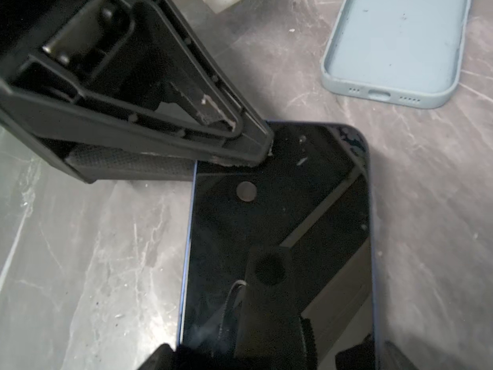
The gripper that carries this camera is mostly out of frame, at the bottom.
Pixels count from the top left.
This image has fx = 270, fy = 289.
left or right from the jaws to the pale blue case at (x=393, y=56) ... right
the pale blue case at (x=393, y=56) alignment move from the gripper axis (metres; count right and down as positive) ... 0.076, -0.089
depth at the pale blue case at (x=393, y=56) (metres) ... 0.164
